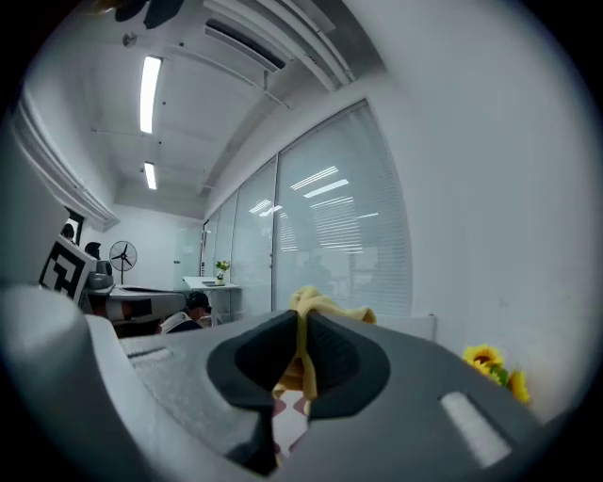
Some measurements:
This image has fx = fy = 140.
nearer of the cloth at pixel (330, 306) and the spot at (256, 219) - The cloth at pixel (330, 306)
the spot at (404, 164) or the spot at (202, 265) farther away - The spot at (202, 265)
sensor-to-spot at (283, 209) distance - 1.3 metres
